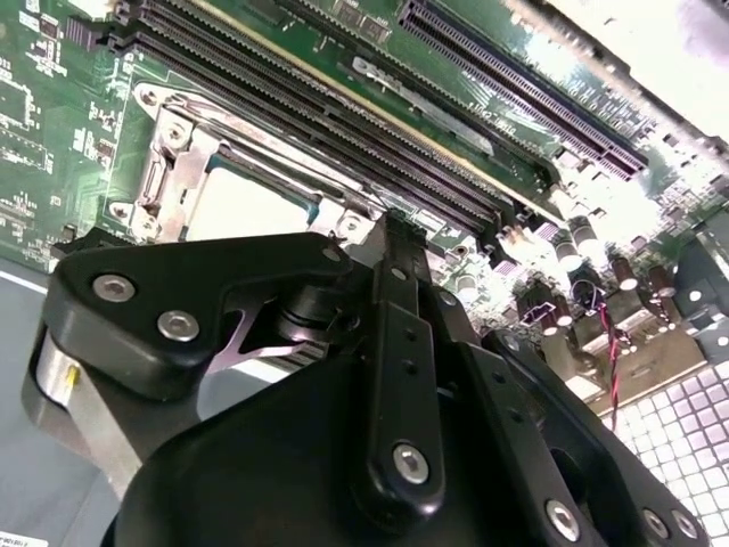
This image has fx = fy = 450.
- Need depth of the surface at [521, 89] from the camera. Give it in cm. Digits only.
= 12.7
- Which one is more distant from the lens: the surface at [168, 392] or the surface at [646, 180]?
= surface at [646, 180]
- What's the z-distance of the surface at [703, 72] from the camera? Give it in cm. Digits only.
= 6.6
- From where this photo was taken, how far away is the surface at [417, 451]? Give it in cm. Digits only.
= 6.5
